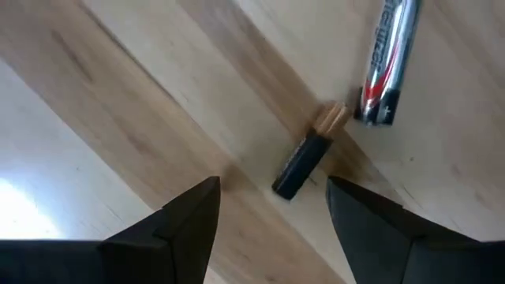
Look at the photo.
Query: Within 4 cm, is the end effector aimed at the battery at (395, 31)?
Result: No
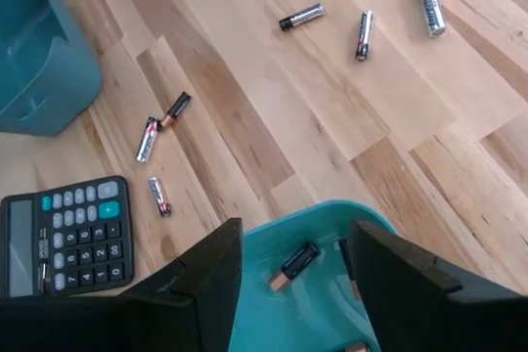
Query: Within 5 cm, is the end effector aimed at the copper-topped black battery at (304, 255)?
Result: No
